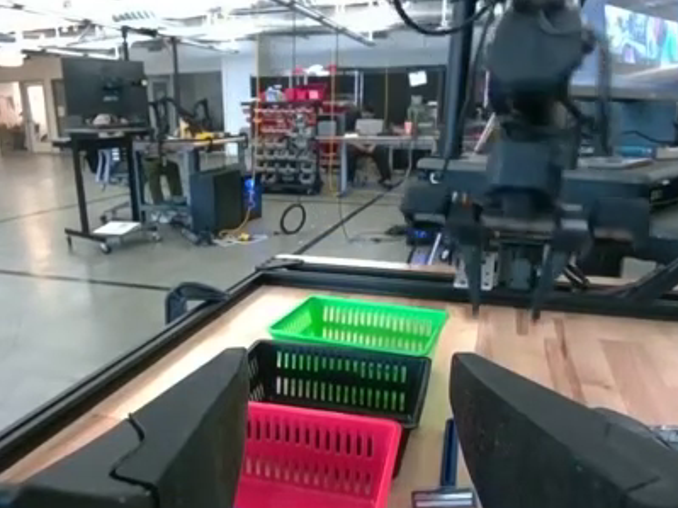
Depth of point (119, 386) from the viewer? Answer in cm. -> 49.5 centimeters
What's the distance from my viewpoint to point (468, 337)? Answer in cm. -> 60.6 centimeters
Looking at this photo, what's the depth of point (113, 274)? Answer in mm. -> 2844 millimeters
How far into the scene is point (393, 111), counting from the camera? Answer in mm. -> 4426 millimeters
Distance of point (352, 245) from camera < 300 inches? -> yes
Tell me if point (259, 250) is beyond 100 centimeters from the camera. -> yes
